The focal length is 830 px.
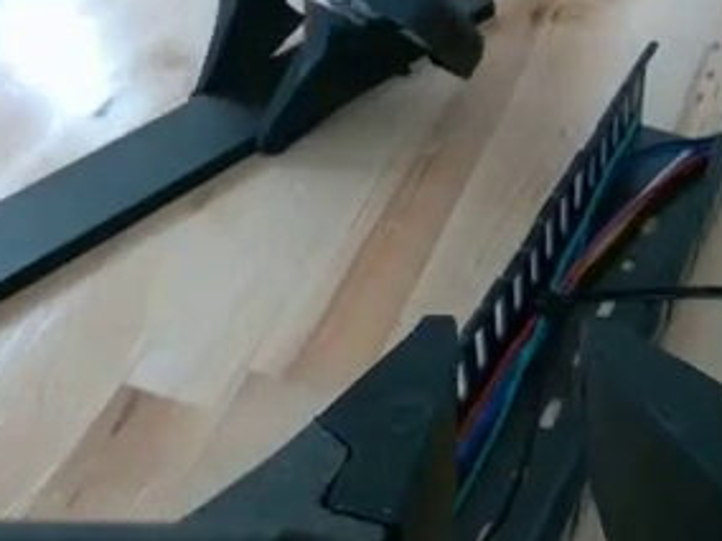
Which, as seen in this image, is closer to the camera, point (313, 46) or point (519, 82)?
point (313, 46)

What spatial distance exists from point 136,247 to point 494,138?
0.565 feet

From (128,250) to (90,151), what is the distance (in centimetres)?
8.1

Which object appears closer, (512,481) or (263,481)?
(263,481)

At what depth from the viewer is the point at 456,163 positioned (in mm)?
381

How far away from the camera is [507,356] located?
292 mm

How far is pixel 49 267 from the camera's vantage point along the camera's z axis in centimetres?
36.8

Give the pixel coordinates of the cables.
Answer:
[565,280]

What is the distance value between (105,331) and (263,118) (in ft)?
0.412

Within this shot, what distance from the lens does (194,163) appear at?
1.296 ft

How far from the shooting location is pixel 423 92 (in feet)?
1.390

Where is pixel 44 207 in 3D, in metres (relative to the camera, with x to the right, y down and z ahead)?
(-0.143, -0.030, 0.388)

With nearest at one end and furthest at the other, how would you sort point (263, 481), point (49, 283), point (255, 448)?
point (263, 481) < point (255, 448) < point (49, 283)

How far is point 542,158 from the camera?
0.377 meters

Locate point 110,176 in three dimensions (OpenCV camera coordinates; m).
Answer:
(-0.116, -0.045, 0.395)

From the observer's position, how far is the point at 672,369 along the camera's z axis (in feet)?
0.282

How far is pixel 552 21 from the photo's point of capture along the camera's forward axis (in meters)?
0.455

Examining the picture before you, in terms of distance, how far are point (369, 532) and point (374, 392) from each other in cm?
2.6
